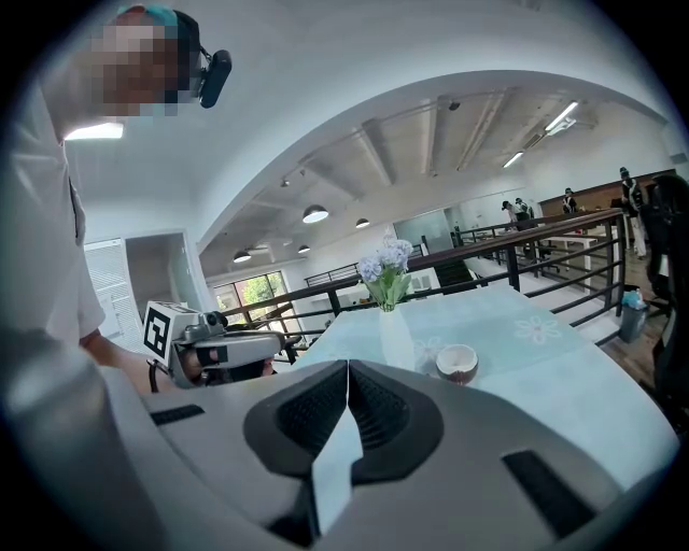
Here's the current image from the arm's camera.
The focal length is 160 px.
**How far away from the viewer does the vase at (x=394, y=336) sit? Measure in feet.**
Roughly 1 ft.

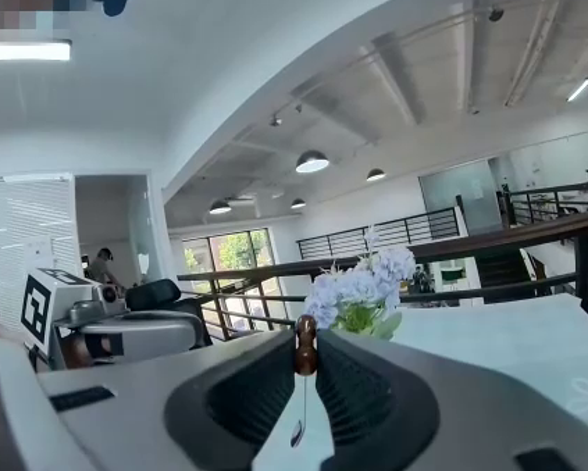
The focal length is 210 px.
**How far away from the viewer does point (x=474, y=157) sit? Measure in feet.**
Roughly 14 ft.

